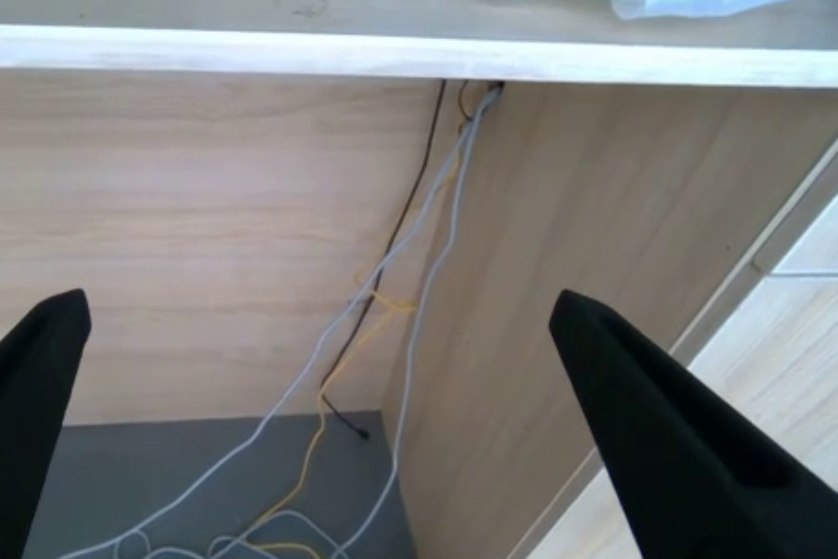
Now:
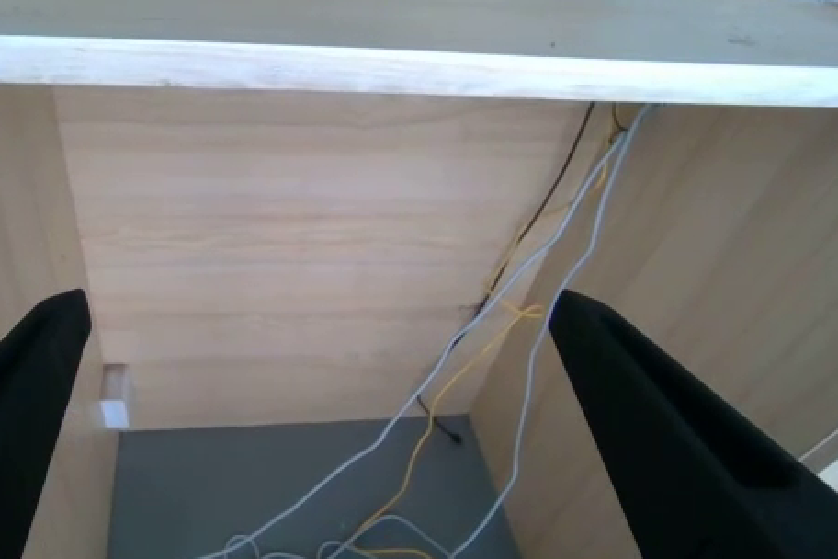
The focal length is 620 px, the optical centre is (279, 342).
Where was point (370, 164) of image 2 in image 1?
[227, 157]
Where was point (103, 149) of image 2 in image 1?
out of view
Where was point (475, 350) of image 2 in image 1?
[373, 346]
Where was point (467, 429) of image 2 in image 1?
[377, 425]
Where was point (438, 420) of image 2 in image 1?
[343, 416]
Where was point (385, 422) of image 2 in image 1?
[294, 418]
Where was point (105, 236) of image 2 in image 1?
out of view
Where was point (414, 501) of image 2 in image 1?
[313, 496]
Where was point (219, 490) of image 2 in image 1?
[118, 482]
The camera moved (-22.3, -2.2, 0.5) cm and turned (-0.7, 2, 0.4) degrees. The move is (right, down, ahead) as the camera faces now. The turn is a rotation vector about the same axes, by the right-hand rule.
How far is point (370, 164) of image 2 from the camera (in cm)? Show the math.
In image 1: (227, 157)
Lens distortion: small
Without the rotation = (227, 157) rotated by (0.7, -2, -0.4) degrees = (204, 148)
Parallax in x = 204 - 370 = -166 px
Pixels from centre = 204 - 279 = -75 px
Depth = (focal length * move right - pixels from centre * move ahead) / parallax = (620 * (-22.3) - (-75) * 0.5) / (-166) = (-13826 - (-37.5)) / (-166) = -13788.5 / (-166) = 83.1 cm
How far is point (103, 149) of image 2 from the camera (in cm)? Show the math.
In image 1: out of view, so can't triangulate
Estimated depth ≈ 75.3 cm
